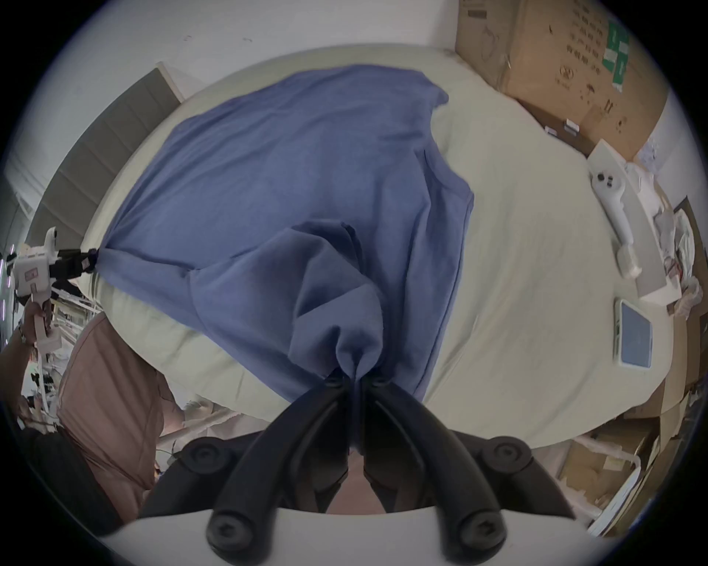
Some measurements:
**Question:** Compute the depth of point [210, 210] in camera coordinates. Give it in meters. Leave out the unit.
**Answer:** 0.179

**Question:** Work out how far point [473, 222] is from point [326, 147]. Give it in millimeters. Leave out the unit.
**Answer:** 155

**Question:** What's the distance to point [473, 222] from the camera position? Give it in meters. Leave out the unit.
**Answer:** 0.146

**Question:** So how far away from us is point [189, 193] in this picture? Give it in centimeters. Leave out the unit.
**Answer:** 19.2

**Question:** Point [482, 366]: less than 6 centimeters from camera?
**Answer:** no

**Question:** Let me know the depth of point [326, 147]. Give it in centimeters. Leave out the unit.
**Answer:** 18.1

